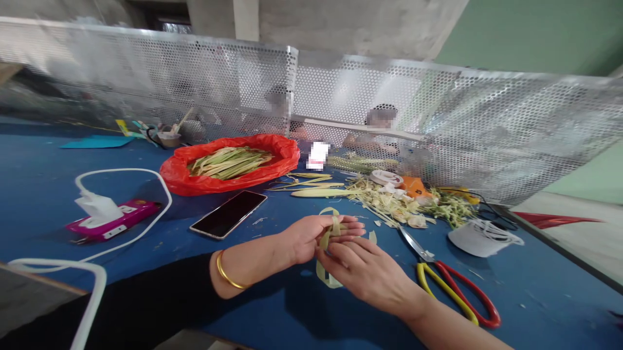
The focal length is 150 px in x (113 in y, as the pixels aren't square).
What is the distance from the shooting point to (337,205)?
1.456ft

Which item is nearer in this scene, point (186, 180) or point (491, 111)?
point (186, 180)

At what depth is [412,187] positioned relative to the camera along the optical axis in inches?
19.57

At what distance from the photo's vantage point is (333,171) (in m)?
0.655

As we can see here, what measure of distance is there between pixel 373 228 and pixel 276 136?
18.74 inches

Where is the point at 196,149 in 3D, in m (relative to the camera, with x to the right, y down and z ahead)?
(-0.317, -0.095, 0.427)

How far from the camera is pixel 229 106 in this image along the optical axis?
1.329 metres

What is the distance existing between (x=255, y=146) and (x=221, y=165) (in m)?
0.194

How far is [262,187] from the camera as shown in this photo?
0.472 metres

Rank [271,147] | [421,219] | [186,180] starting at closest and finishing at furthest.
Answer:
[186,180]
[421,219]
[271,147]

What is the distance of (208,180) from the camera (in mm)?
316

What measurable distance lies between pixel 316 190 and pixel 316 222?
0.250 meters

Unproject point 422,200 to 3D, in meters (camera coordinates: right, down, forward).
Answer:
(0.362, 0.106, 0.478)

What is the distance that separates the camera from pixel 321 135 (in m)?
1.278

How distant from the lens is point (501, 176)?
53.2 centimetres

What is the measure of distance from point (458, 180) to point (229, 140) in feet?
2.876

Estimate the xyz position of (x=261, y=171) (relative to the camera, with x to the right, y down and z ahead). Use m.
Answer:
(-0.130, -0.012, 0.421)

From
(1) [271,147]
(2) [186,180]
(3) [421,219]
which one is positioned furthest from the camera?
(1) [271,147]

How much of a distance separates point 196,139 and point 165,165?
606 mm

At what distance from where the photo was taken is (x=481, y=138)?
47.8cm

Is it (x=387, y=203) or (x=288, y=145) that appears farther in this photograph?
(x=288, y=145)

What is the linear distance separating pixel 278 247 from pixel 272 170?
0.267 meters
